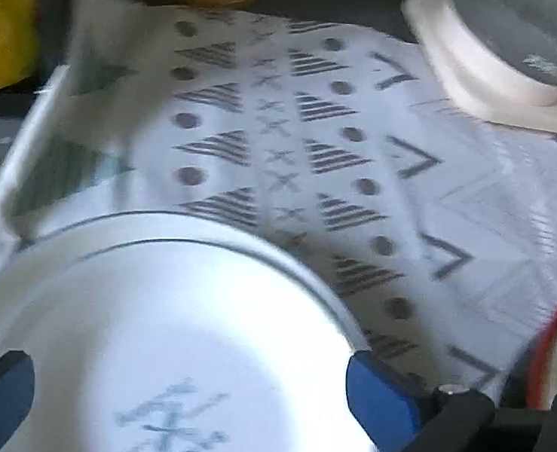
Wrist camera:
Taking 20 centimeters as the threshold, is the spot at [87, 261] beyond it from the camera? (yes/no) -> Yes
The patterned cloth at [463, 189] or the white plate at [169, 370]: which one is farther away from the camera? -> patterned cloth
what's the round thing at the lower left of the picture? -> it's a white plate with a dark line near its rim and a bluish-grey design on it.
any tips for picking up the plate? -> grip it gently by the rim and keep it level so it doesn't slip or chip.
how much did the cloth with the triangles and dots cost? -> i can't tell what it cost just from a photo.
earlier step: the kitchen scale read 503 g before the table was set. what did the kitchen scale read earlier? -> 503 g
How far is the spot at [144, 160] from the white plate at [169, 370]? I need it in cm. Digits only. -> 14.0
